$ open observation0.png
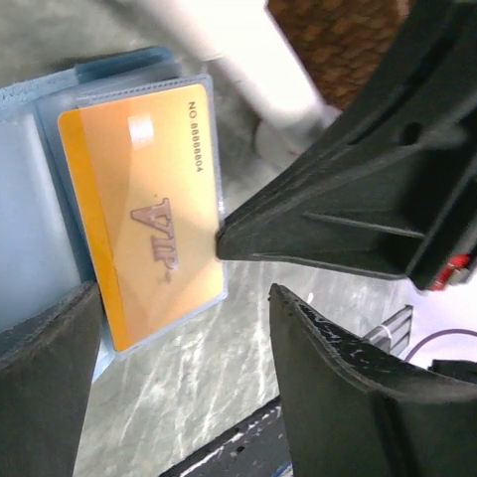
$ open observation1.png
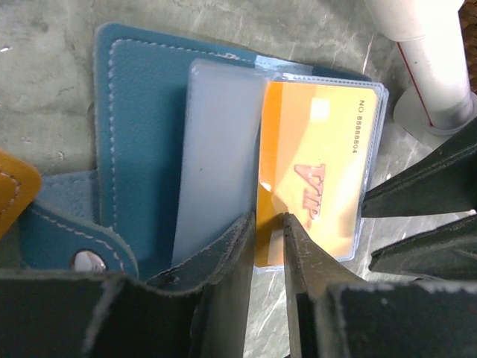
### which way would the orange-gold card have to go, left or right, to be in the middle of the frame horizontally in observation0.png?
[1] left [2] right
2

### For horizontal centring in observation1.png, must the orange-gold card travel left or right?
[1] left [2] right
1

